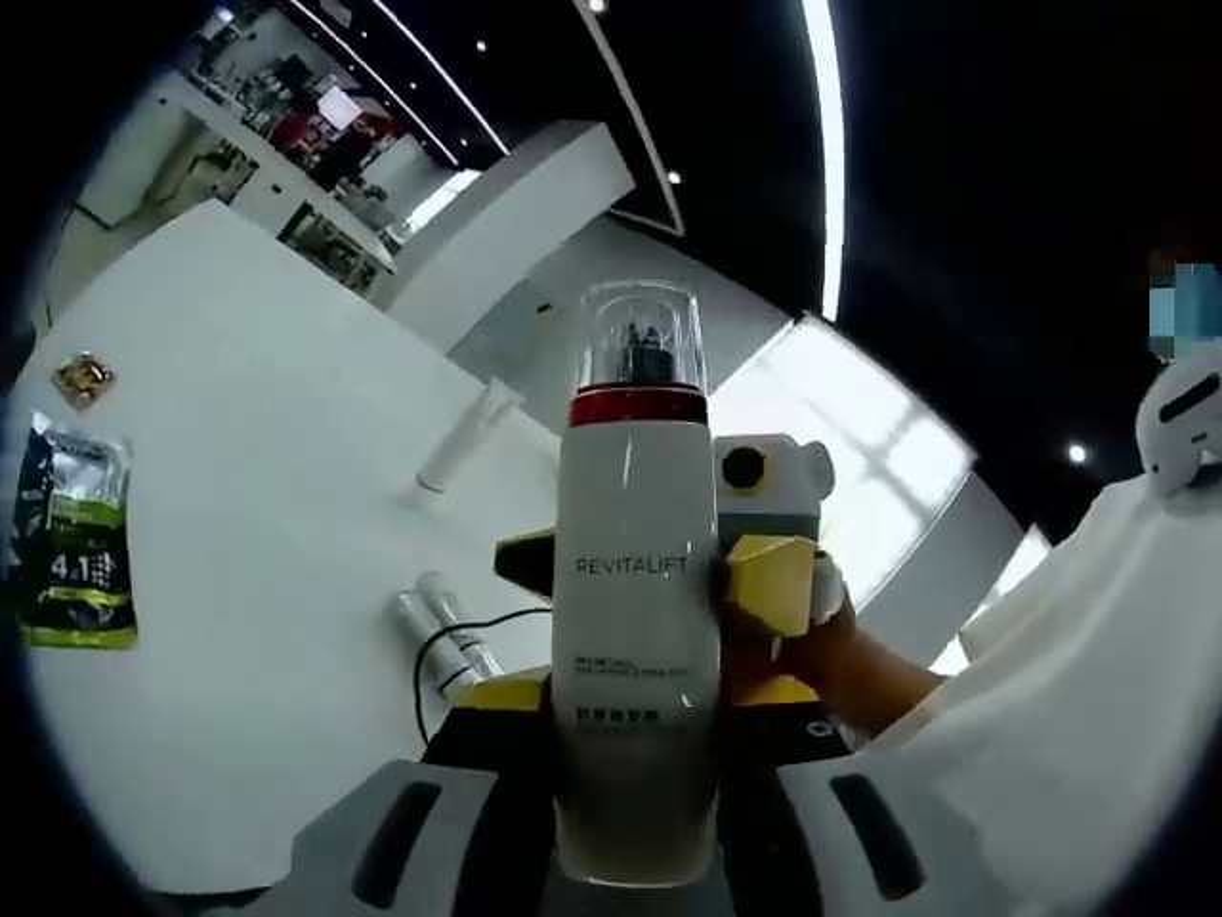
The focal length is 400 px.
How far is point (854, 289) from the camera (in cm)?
232.9
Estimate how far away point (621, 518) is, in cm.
8.6
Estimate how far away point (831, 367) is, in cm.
265.3
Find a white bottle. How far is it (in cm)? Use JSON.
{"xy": [634, 629], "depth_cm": 8.1}
